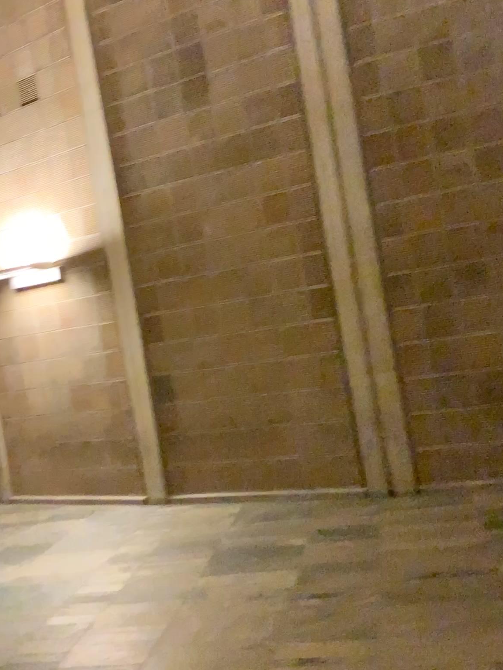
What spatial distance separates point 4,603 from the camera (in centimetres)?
409

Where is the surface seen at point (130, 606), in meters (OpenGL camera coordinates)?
(-0.65, -1.46, -3.77)

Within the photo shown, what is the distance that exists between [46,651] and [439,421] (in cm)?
294

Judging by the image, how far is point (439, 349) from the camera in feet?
16.1

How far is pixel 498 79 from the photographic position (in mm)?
4629

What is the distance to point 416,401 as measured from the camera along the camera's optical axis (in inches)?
196

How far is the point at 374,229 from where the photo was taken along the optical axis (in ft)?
16.1

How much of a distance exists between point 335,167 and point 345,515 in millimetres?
2439

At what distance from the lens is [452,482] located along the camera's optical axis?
4.95m

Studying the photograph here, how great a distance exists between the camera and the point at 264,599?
3.61 m

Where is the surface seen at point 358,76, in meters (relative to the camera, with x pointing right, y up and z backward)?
(0.77, 1.85, -4.90)

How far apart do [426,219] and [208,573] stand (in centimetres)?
276

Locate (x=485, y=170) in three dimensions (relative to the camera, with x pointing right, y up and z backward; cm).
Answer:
(159, 112, -471)

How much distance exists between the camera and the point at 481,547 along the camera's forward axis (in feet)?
12.6

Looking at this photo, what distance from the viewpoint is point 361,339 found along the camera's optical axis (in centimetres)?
501
